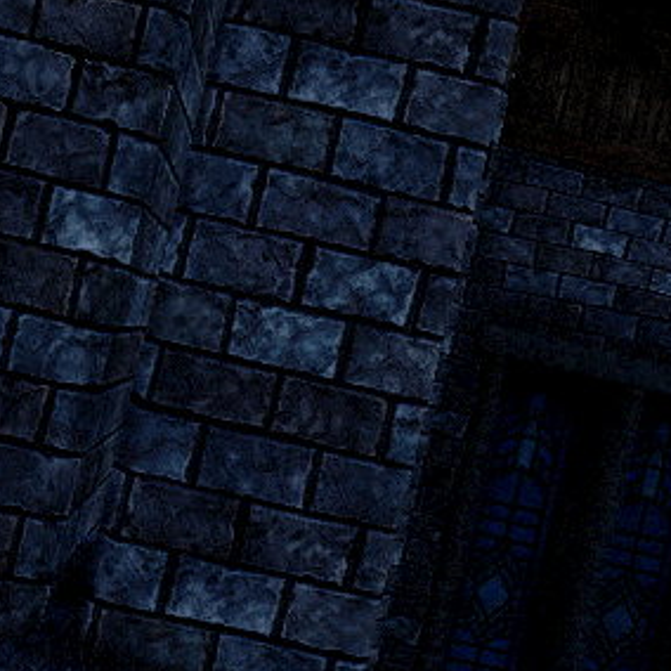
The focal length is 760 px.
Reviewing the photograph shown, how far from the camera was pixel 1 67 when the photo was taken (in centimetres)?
202

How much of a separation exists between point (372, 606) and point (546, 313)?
382cm

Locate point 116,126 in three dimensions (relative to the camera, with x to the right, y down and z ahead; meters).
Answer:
(-0.61, -0.59, 2.06)

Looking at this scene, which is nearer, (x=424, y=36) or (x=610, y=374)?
(x=424, y=36)

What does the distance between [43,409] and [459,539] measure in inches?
156

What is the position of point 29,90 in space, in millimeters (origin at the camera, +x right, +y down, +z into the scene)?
(-856, -684, 2034)

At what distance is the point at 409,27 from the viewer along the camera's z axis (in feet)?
7.02

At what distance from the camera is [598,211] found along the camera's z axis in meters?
5.62

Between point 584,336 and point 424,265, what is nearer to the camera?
point 424,265

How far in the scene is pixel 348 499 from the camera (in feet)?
7.05

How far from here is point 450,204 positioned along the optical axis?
2.16 metres

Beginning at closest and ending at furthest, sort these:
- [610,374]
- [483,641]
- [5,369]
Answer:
1. [5,369]
2. [610,374]
3. [483,641]

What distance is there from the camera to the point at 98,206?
81.1 inches

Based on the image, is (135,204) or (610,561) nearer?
(135,204)

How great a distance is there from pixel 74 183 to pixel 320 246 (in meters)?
0.71

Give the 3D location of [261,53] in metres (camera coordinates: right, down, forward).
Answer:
(-0.21, -0.80, 2.10)

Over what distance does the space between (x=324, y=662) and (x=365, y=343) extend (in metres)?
0.90

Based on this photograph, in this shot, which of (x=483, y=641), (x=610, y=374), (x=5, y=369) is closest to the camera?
(x=5, y=369)

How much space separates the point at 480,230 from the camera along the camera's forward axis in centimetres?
553

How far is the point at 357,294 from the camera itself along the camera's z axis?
84.3 inches

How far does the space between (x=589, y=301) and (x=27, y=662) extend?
461 centimetres

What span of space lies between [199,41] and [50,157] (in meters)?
0.68

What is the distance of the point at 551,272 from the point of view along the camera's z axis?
5592 mm
